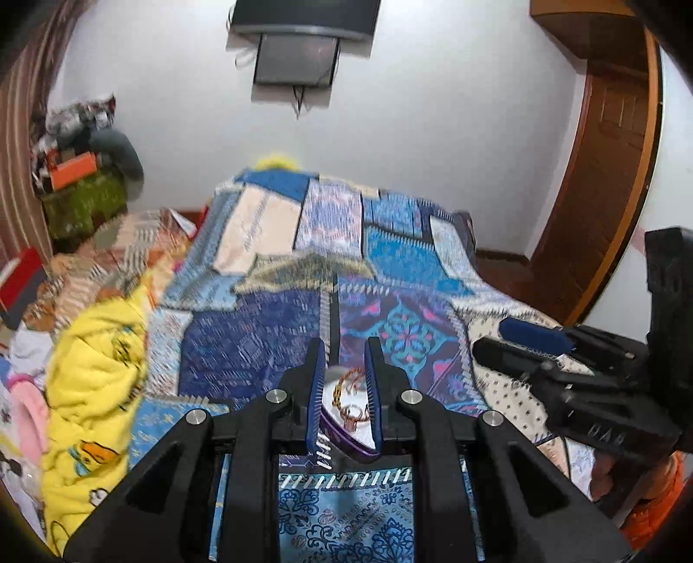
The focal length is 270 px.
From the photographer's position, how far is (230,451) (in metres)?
0.062

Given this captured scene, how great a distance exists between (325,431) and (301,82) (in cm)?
140.1

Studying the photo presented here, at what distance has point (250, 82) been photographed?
1040 millimetres

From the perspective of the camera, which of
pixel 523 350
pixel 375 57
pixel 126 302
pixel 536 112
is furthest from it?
pixel 536 112

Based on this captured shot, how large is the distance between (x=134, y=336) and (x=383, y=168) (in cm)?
146.9

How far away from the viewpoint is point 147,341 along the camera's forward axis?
1.015ft

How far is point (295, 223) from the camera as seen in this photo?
66.7 cm

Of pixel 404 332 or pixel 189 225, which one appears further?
pixel 189 225

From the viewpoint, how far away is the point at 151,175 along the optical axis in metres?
1.193

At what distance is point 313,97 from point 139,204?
4.121ft

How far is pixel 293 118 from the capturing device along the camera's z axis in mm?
1211

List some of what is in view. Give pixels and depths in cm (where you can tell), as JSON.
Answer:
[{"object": "wooden door", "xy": [607, 173]}, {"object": "jewelry", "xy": [349, 392], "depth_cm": 25.4}, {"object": "yellow blanket", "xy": [91, 368]}, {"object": "tray", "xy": [347, 444], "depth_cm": 20.7}]

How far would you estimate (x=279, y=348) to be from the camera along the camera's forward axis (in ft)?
0.980

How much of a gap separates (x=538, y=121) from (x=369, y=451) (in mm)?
2192

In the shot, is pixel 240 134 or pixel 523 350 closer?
pixel 523 350

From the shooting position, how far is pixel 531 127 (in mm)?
1339

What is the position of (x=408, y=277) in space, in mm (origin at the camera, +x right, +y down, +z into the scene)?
(141, -3, 607)

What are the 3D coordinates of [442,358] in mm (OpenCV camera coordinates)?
(129, 109, 337)
